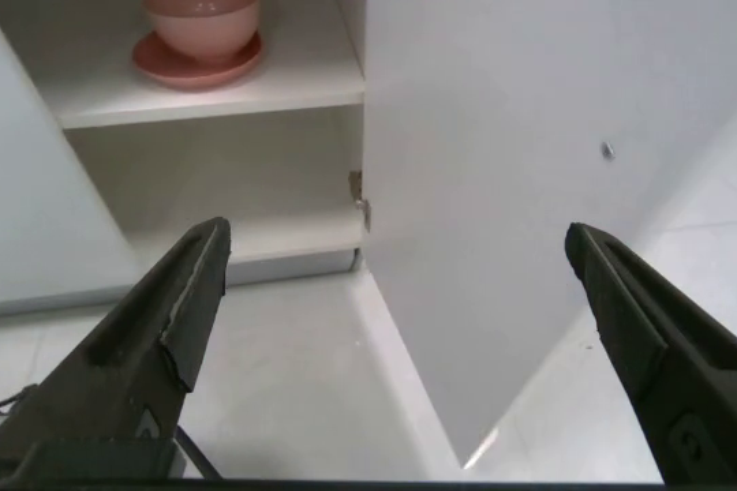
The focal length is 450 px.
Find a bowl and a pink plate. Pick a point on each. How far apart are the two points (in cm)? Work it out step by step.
Bowl: at (208, 27), depth ≈ 55.0 cm
Pink plate: at (176, 70), depth ≈ 57.9 cm
Offset in the image plane ≈ 6.6 cm
Depth offset = 57.9 - 55.0 = 2.9 cm
Distance = √(offset in the image plane² + depth offset²) = √(6.6² + 2.9²) = 7.2 cm
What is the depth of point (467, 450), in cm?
57.0
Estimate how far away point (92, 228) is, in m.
0.653
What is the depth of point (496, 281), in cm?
38.9
